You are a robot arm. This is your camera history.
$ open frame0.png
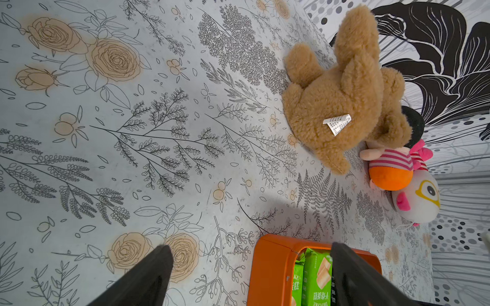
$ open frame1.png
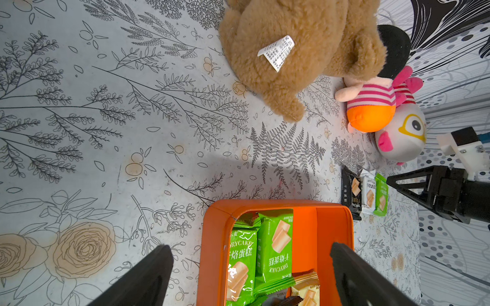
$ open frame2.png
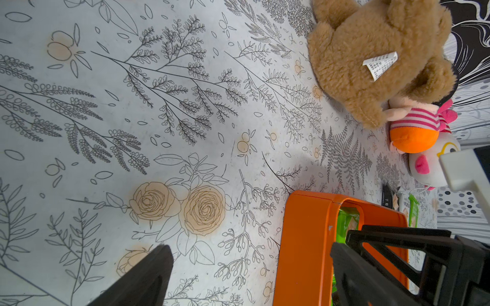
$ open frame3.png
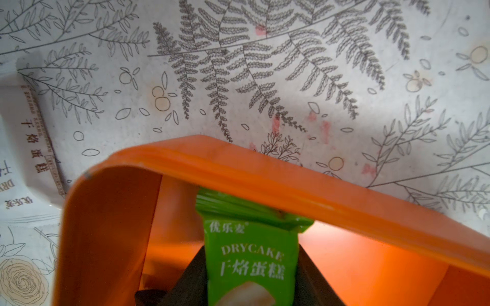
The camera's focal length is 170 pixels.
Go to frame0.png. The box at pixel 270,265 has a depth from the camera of 7.2 in.
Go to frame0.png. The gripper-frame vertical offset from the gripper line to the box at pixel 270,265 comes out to 3.6 in down.
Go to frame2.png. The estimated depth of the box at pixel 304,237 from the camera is 6.6 in.
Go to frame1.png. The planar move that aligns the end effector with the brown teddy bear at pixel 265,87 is 0.8 in to the right and 2.5 in up.
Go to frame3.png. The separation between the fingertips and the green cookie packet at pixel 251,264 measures 1.1 in.
